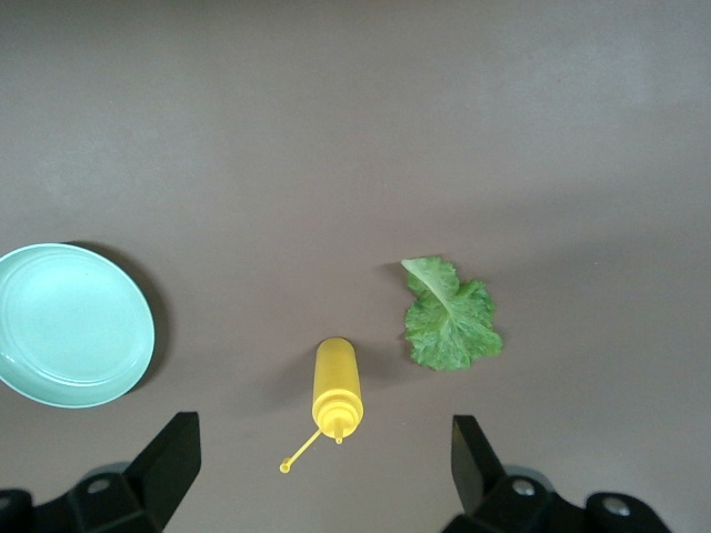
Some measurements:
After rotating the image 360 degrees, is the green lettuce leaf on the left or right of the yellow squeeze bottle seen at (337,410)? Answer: Right
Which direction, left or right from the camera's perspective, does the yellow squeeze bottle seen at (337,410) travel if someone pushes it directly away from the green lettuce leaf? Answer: Left
